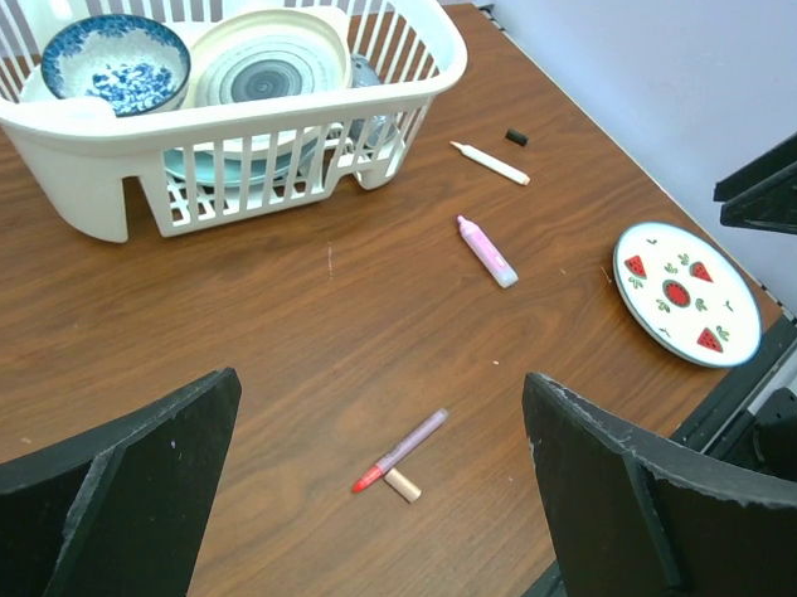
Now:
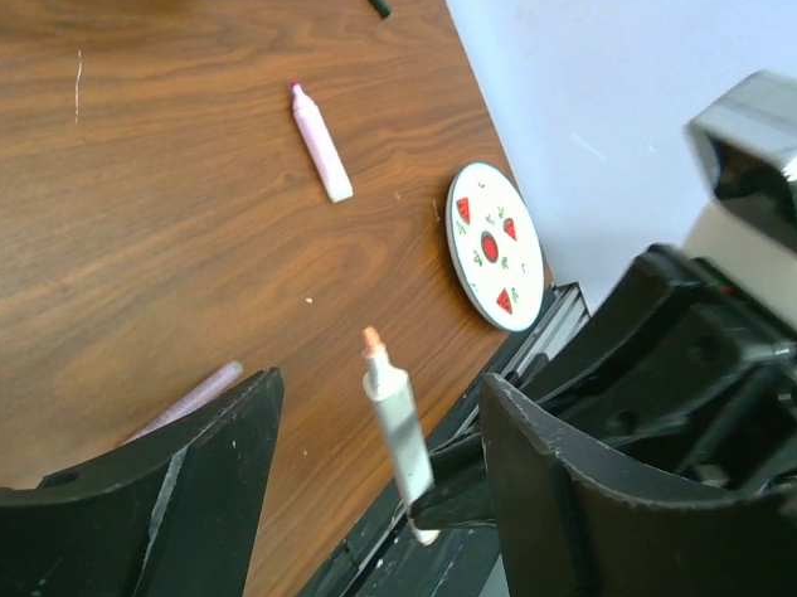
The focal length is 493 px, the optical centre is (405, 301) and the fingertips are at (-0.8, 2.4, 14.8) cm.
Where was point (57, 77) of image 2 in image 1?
[320, 258]
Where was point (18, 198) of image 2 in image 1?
[308, 326]
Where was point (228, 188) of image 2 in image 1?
[423, 295]
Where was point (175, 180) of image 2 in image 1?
[388, 298]
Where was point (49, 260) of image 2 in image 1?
[325, 356]
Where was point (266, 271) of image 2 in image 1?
[457, 346]
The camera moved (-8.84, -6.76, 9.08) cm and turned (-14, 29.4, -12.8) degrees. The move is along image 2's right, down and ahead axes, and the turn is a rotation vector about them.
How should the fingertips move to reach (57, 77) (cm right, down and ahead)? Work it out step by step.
Match in image 1: (320, 258)
Lens distortion: small, but the point shifts too little to triangulate reliably
Estimated depth: about 27.2 cm
Right of the camera: about -19.5 cm
Down from the camera: about -12.5 cm
Offset = (right, down, depth) - fingertips = (-19.5, -12.5, 27.2) - (-0.8, 2.4, 14.8) = (-18.7, -14.9, 12.4) cm
Between the fingers? no
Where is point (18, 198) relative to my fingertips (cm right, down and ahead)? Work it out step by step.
Match in image 1: (308, 326)
Lens distortion: small
With the camera's turn undone = (308, 326) rotated by (14, -29.4, 12.8) degrees = (-12, 126)
Disparity in y = 126 - 198 = -72 px
Pixels from centre = 126 - 301 = -175 px
Depth = (focal length * move down - pixels from centre * move ahead) / disparity = (493 * (-6.76) - (-175) * 9.08) / (-72) = (-3332.68 - (-1589)) / (-72) = -1743.68 / (-72) = 24.2 cm
Right of the camera: about -19.3 cm
Down from the camera: about -5.1 cm
Offset = (right, down, depth) - fingertips = (-19.3, -5.1, 24.2) - (-0.8, 2.4, 14.8) = (-18.5, -7.5, 9.4) cm
Between the fingers? no
